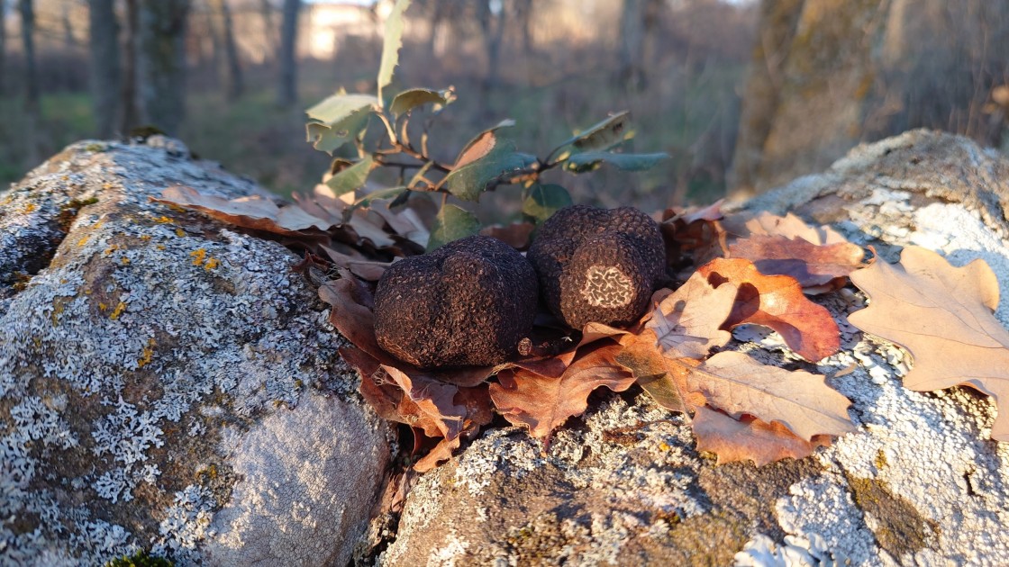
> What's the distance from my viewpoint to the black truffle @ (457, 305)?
24.1 cm.
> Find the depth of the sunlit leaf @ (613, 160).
30.2 cm.
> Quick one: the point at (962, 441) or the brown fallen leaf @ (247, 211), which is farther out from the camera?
The brown fallen leaf @ (247, 211).
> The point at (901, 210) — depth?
32.1 cm.
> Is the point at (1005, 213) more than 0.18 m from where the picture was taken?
Yes.
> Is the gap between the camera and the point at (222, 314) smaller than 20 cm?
No.
